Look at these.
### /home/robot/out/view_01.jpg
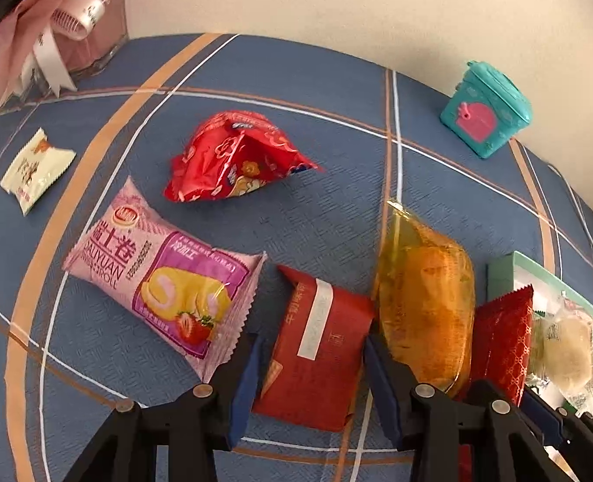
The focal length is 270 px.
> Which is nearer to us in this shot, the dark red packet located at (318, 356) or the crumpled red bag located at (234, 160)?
The dark red packet.
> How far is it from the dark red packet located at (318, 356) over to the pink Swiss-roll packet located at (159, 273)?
Approximately 3.0 in.
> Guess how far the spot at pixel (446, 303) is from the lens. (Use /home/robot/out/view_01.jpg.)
4.1 in from the camera.
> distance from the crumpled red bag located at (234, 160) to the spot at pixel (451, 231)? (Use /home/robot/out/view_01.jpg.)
Just about 6.1 in.
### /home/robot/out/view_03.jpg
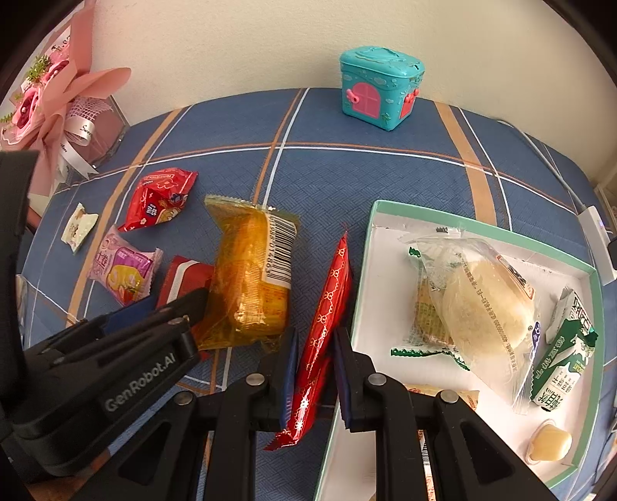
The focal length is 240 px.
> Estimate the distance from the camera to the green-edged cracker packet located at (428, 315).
The green-edged cracker packet located at (428, 315) sits about 5.0 in away.
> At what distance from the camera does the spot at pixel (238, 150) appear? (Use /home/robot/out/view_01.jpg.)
Around 5.0 in.
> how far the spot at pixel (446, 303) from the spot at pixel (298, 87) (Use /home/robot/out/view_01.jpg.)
~8.3 in
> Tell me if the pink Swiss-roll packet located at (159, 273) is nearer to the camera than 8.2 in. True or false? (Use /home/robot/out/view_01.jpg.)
True
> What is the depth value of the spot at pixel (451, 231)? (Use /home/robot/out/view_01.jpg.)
The camera is 6.8 in from the spot at pixel (451, 231).
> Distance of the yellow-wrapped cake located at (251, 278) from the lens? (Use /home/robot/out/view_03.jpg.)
Roughly 5.0 in.
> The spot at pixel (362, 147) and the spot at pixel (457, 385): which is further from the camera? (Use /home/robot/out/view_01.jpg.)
The spot at pixel (362, 147) is the farther one.
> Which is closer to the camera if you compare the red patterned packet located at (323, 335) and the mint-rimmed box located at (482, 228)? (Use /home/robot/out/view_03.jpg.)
That's the red patterned packet.
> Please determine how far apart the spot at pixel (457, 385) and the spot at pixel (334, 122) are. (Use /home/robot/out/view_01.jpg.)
About 7.7 in.
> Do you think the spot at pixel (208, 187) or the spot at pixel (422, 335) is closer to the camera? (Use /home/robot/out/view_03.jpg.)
The spot at pixel (422, 335) is closer to the camera.
